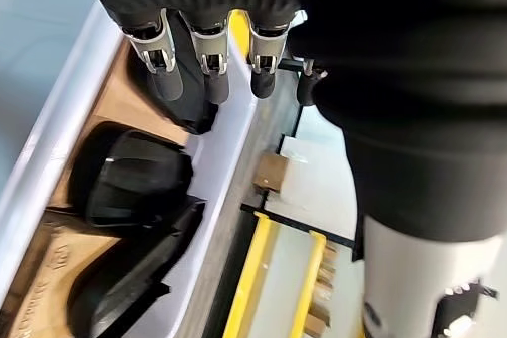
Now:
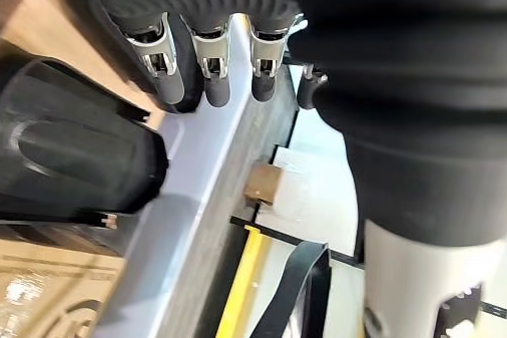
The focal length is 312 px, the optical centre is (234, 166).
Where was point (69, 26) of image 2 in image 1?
[134, 93]
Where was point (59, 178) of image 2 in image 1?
[127, 196]
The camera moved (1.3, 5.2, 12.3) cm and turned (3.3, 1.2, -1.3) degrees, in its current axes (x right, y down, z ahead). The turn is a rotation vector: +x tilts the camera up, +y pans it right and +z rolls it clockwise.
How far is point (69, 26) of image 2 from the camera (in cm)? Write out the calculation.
Match in image 1: (134, 93)
Lens distortion: small
With the camera's turn undone = (134, 93) rotated by (-3.3, -1.2, 1.3) degrees = (129, 109)
Parallax in y = 109 − 26 = 83 px
Pixels from centre = 109 − 166 = -57 px
Depth = (focal length × move down − pixels from centre × move ahead) ÷ parallax = (312 × 5.2 − (-57) × 12.3) ÷ 83 = (1622.4 − (-701.1)) ÷ 83 = 2323.5 ÷ 83 = 28.0 cm
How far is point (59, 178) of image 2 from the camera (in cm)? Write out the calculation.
Match in image 1: (127, 196)
Lens distortion: small
With the camera's turn undone = (127, 196) rotated by (-3.3, -1.2, 1.3) degrees = (118, 212)
Parallax in x = 118 − 59 = 59 px
Pixels from centre = 118 − 234 = -116 px
Depth = (focal length × move right − pixels from centre × move ahead) ÷ parallax = (312 × 1.3 − (-116) × 12.3) ÷ 59 = (405.6 − (-1426.8)) ÷ 59 = 1832.4 ÷ 59 = 31.1 cm
